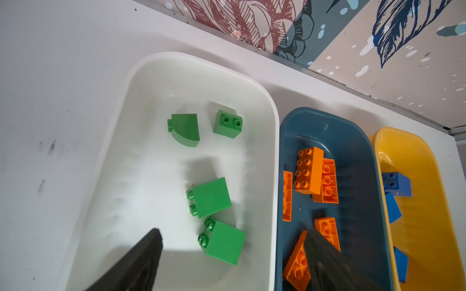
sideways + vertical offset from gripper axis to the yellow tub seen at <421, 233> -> Right 0.34 meters; down 0.18 meters.
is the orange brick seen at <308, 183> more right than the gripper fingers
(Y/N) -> Y.
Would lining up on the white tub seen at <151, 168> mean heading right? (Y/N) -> N.
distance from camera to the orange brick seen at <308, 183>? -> About 0.23 meters.
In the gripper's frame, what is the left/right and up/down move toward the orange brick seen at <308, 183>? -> Right 0.11 meters; down 0.07 meters.
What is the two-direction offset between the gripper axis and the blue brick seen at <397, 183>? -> Right 0.30 meters; down 0.11 meters.
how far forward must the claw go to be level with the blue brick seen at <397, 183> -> About 0.17 meters.
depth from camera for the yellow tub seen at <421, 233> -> About 0.29 meters.
